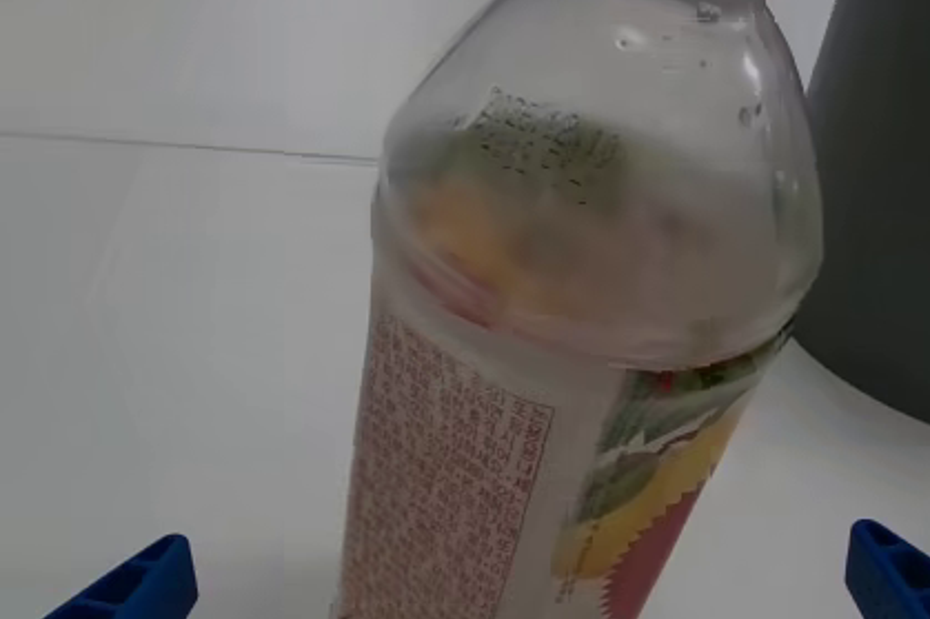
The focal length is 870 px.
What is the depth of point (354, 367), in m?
0.300
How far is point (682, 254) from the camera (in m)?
0.108
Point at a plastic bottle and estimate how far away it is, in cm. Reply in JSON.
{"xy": [587, 247], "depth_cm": 10.7}
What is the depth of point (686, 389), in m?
0.120
